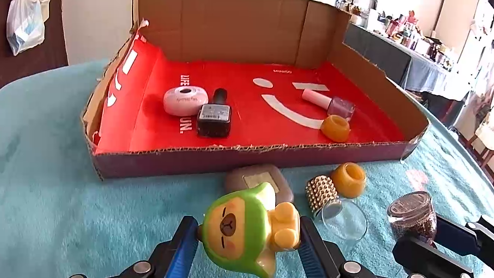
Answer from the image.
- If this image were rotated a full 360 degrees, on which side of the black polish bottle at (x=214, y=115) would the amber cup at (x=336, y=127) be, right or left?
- right
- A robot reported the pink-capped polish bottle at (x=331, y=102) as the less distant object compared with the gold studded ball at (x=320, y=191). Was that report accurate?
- no
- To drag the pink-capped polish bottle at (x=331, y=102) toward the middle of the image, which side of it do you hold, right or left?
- left
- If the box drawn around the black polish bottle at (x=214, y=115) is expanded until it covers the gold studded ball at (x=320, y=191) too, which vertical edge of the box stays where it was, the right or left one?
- left
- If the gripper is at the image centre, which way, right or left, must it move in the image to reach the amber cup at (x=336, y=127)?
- right
